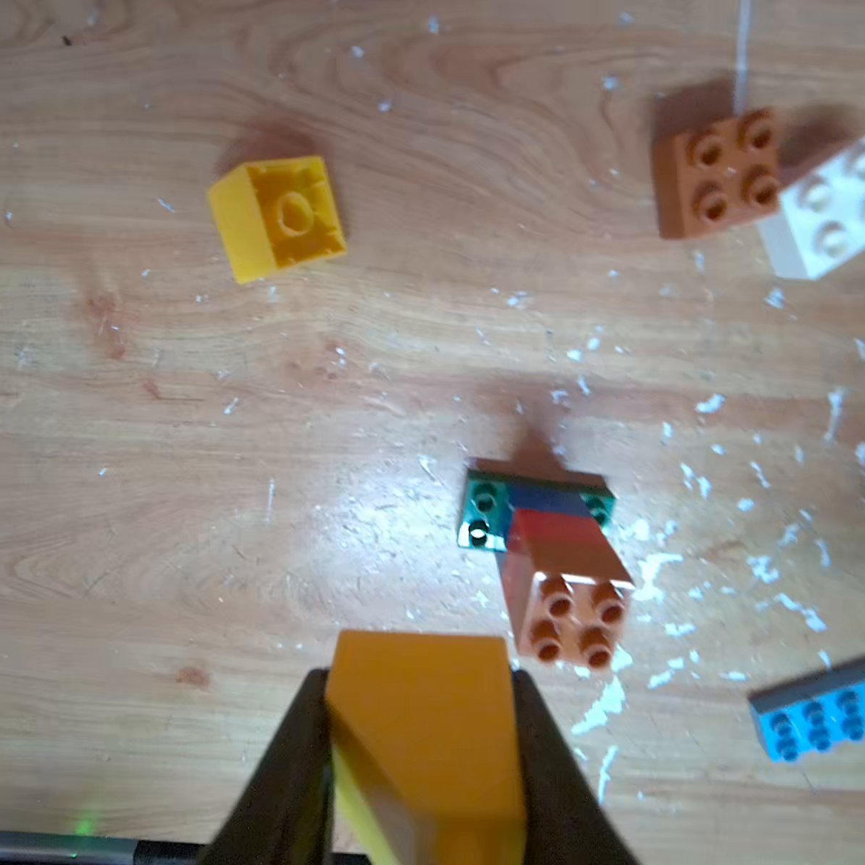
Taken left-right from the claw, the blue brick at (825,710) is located 201mm to the right.
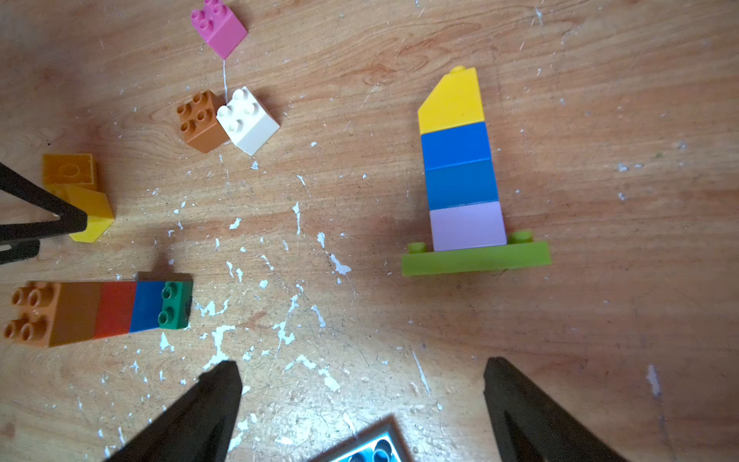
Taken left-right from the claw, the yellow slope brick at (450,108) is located 45mm to the right.
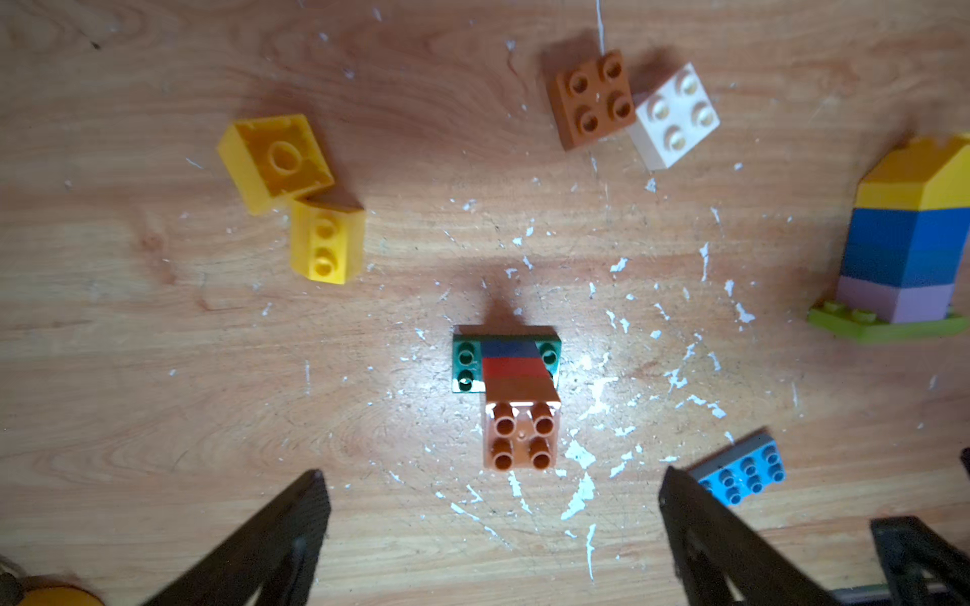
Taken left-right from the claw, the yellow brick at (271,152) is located 98mm to the left.
